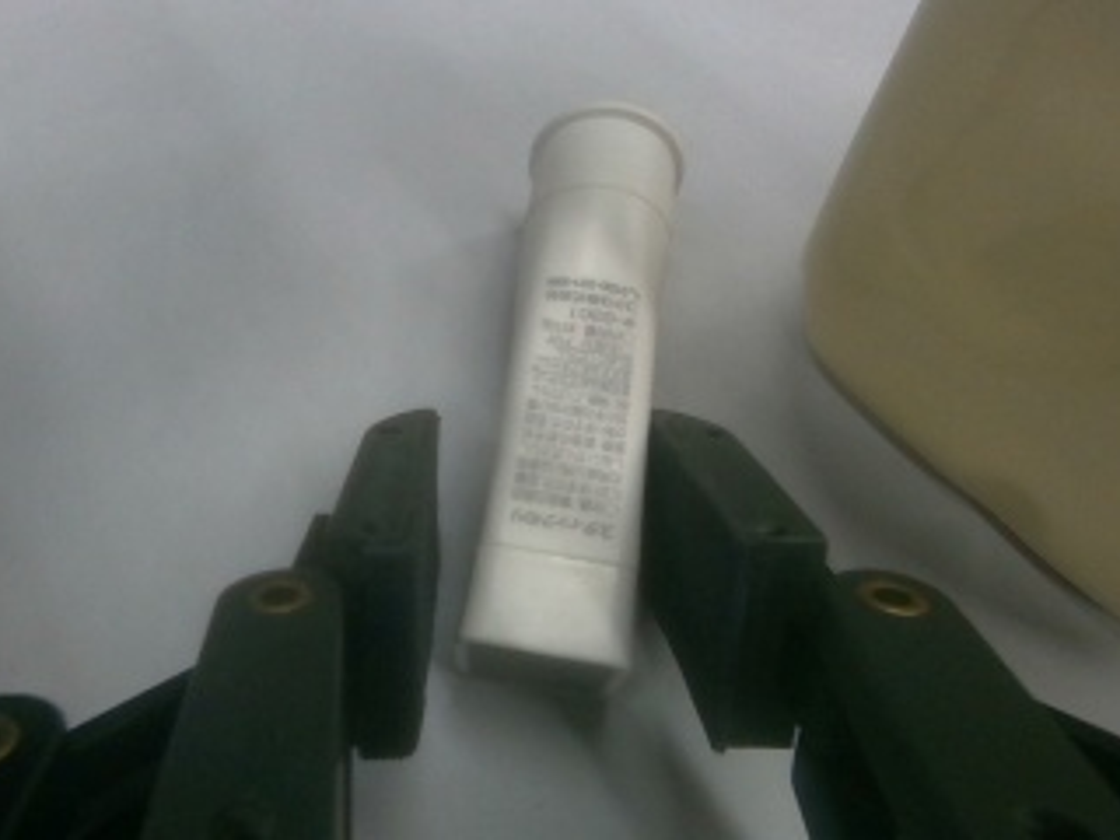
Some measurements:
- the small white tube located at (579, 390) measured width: 0.7 in
